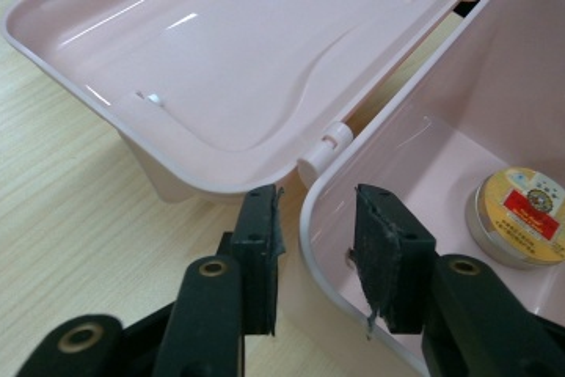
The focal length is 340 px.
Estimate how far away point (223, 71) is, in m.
0.17
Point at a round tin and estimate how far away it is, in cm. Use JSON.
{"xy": [524, 223], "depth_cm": 22.6}
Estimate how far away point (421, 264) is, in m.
0.07
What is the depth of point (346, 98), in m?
0.15
